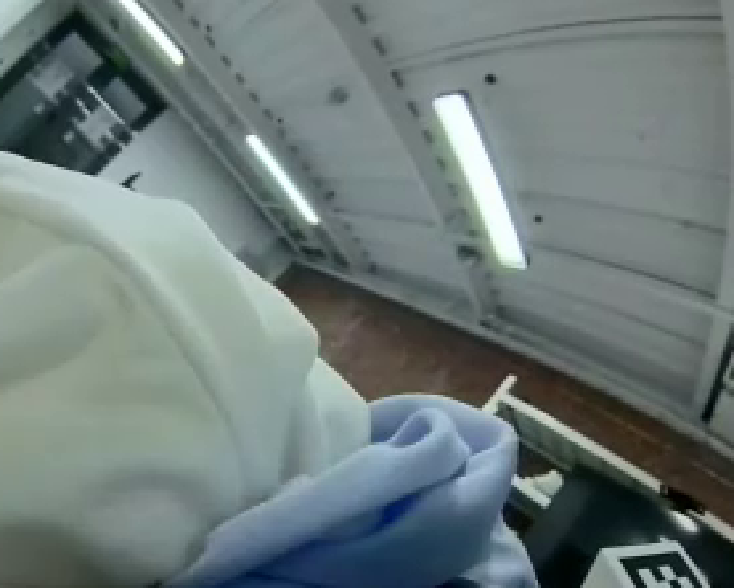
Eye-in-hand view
which one closer to camera, the spot at pixel (184, 157) or the spot at pixel (499, 252)? Reply in plain English.

That's the spot at pixel (499, 252).

quick check: the spot at pixel (533, 282) or the spot at pixel (417, 221) closer to cam? Reply in plain English.

The spot at pixel (533, 282) sits closer.

depth of the spot at pixel (499, 210)
Report lengths in m. Reply in plain English.

Around 2.45 m.

So how far away from us is the spot at pixel (499, 231) in this picture, in m? Reply in plain English.

It's about 2.58 m away.

